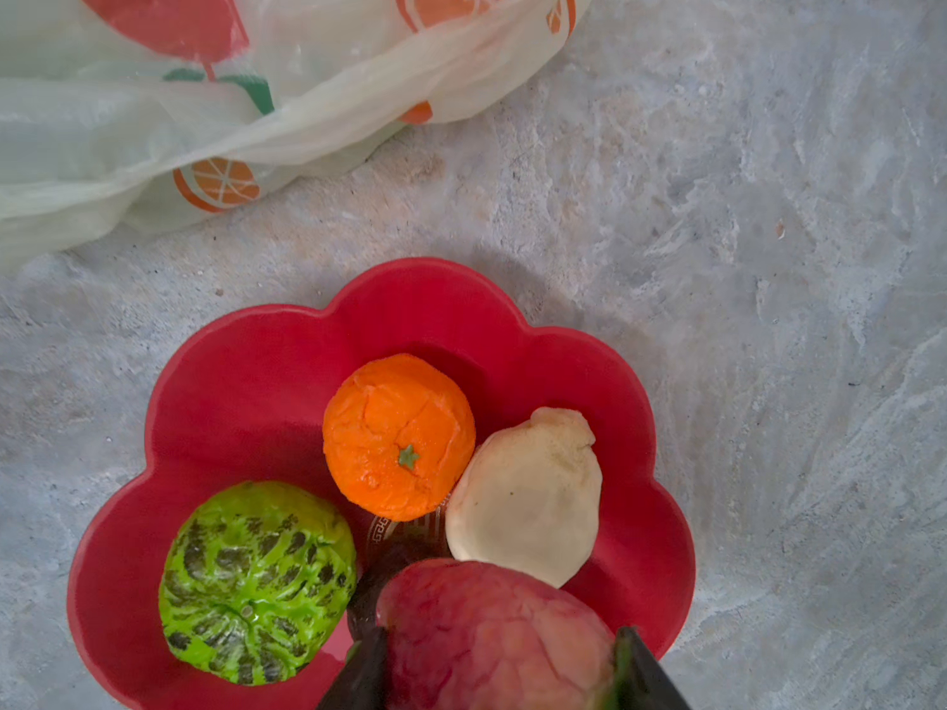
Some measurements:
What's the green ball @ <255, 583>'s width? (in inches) 2.6 in
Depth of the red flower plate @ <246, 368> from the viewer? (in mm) 182 mm
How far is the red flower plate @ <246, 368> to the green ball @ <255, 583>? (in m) 0.082 m
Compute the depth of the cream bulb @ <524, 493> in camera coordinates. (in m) 0.175 m
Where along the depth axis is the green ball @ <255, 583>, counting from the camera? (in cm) 15.4 cm
